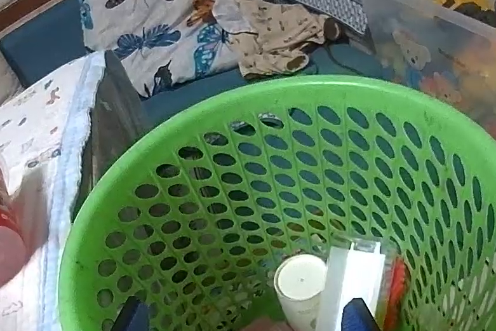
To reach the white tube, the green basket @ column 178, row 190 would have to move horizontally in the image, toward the right.
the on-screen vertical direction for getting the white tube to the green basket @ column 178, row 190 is up
